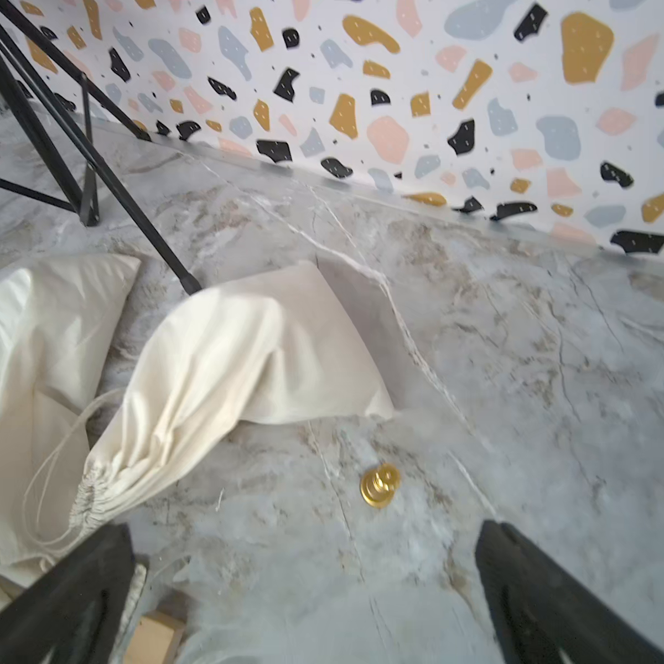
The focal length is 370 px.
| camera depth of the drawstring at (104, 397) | 0.39 m |
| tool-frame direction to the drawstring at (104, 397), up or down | down |
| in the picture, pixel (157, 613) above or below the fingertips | below |
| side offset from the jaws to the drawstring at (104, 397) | 0.22 m left |
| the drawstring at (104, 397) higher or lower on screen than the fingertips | higher |
